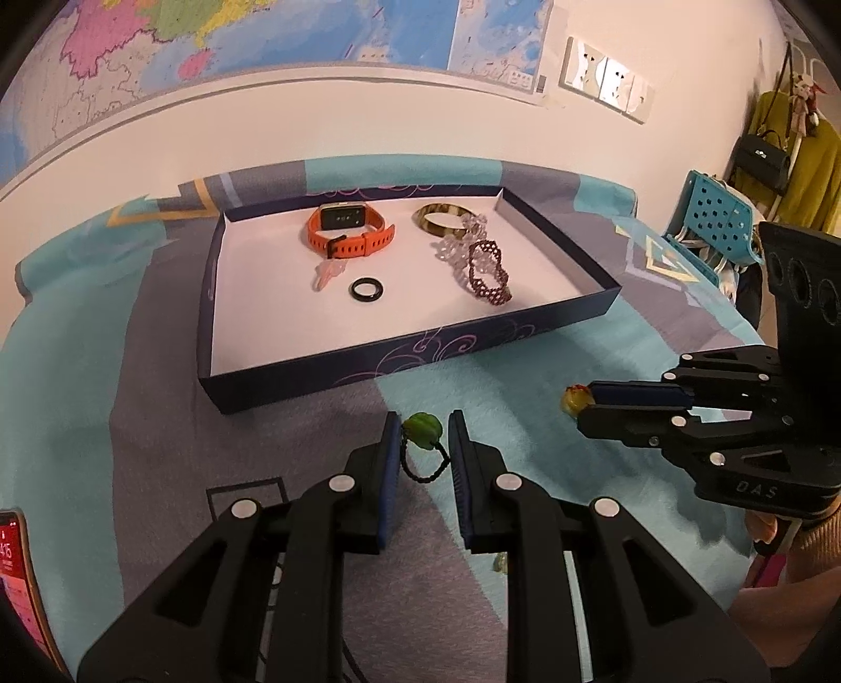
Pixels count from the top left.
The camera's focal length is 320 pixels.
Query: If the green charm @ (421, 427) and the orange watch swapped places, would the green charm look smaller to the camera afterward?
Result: yes
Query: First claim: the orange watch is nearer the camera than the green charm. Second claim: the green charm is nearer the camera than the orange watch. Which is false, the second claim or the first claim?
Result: the first claim
